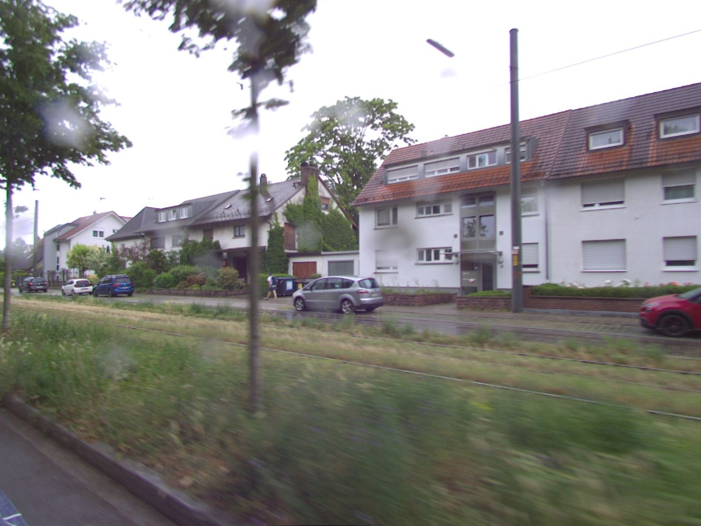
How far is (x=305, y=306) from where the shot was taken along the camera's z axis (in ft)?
66.3

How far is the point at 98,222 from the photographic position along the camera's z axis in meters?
62.5

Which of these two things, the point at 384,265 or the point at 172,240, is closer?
the point at 384,265

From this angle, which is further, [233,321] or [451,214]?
[451,214]

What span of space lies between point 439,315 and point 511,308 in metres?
3.13

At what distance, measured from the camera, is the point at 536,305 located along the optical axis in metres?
18.2

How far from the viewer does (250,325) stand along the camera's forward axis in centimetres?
1475

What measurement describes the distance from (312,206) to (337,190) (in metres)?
13.7

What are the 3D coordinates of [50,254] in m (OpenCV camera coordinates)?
(-44.02, -1.22, 61.46)

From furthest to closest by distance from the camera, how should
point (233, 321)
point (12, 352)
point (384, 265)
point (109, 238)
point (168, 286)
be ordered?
point (109, 238) → point (168, 286) → point (384, 265) → point (233, 321) → point (12, 352)

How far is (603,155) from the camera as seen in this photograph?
21.8 metres

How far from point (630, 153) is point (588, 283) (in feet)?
19.9

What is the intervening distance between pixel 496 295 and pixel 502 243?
5318 millimetres

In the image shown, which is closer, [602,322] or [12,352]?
[12,352]

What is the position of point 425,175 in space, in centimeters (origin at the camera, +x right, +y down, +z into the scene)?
(471, -540, 2816)

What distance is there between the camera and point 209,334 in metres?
11.8

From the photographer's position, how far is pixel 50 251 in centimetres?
6141

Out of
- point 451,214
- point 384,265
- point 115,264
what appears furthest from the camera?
point 115,264

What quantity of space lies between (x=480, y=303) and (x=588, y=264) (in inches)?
248

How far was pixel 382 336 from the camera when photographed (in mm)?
11650

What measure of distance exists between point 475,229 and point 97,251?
47.1 m

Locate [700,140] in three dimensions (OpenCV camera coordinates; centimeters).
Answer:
(1487, -510, 1961)

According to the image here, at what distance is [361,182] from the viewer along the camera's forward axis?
56.1 metres
